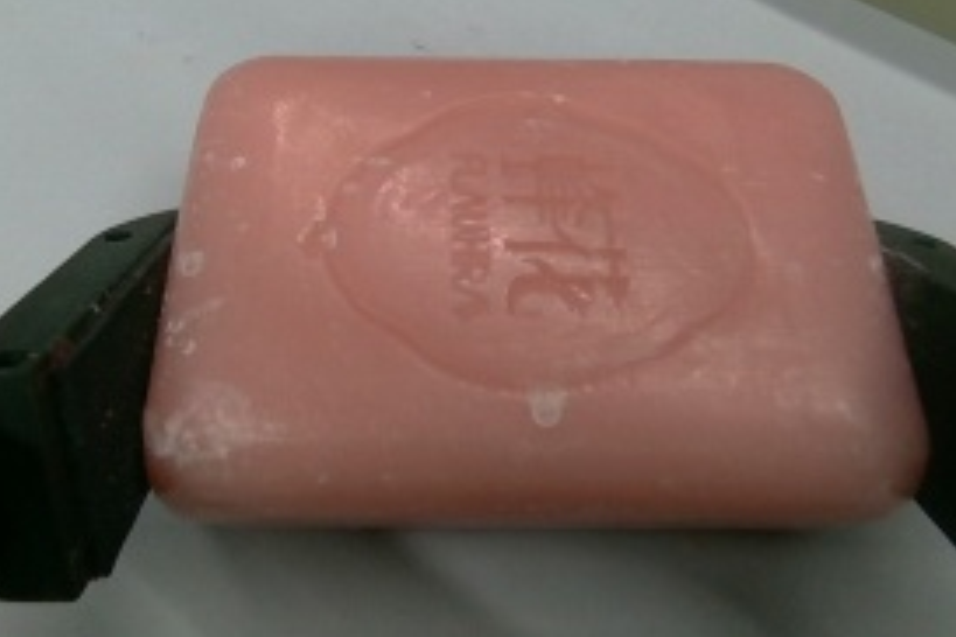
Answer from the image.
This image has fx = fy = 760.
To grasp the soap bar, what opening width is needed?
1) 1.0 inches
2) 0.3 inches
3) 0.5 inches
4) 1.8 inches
4)
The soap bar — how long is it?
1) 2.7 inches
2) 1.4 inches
1)
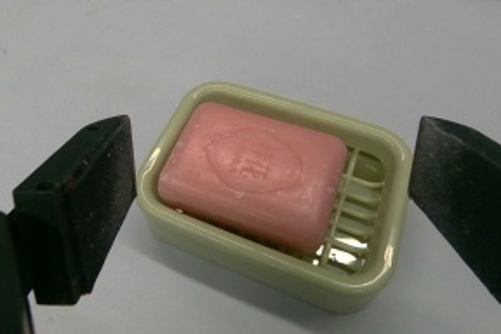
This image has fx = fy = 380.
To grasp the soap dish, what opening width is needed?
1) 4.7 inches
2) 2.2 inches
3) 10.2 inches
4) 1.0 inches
1)
